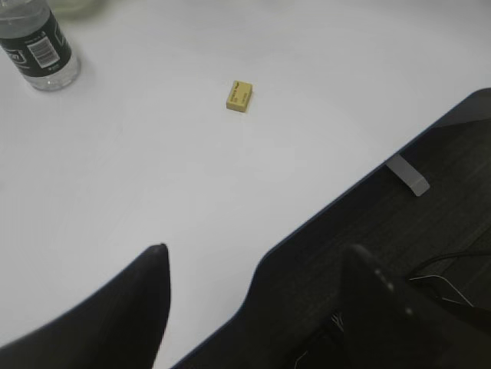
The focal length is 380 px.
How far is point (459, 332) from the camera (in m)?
0.07
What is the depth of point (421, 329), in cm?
7.4
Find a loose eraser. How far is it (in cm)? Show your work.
Pixel: (240, 96)
Edges: (235, 111), (243, 82)
Size in pixels = √((243 − 235)² + (111 − 82)²) = 30 px
True size ≈ 3.4 cm
Distance = focal length × true size / size in pixels = 380 × 3.4 / 30 = 43.1 cm
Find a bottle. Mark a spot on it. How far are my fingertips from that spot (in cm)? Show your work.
Where the fingertips would meet: pixel (253, 272), depth ≈ 12.0 cm
Bottle: pixel (34, 42), depth ≈ 34.7 cm
Forward = object depth − fingertip depth = 34.7 − 12.0 = 22.7 cm
Right of the fingertips ≈ -19.5 cm
Down from the fingertips ≈ -15.0 cm
Total distance = √(forward² + right² + down²) = √(22.7² + (-19.5)² + (-15.0)²) = 33.5 cm
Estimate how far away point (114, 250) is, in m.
0.33
